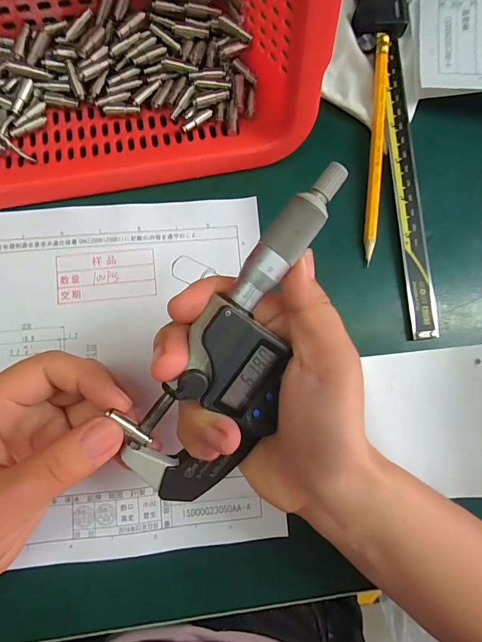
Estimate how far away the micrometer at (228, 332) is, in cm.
15.9
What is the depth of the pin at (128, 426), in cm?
16.3
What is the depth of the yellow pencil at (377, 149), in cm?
24.7
